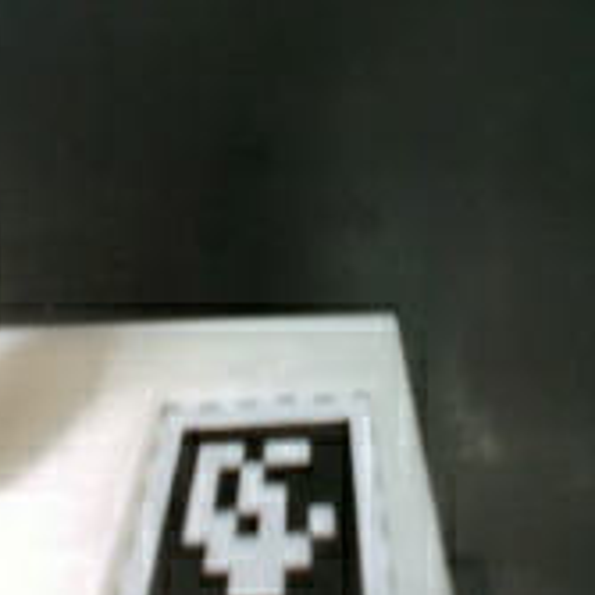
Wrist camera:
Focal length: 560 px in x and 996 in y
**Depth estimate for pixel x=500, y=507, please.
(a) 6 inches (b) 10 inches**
a

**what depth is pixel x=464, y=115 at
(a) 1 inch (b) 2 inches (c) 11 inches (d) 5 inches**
d

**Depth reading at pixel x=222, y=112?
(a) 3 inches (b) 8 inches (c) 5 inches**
c

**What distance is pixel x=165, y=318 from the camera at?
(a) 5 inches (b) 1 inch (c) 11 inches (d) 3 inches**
a

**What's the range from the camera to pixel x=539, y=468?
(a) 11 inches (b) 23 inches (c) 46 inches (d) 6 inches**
d

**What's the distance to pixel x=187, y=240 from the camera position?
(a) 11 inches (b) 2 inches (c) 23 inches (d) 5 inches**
d

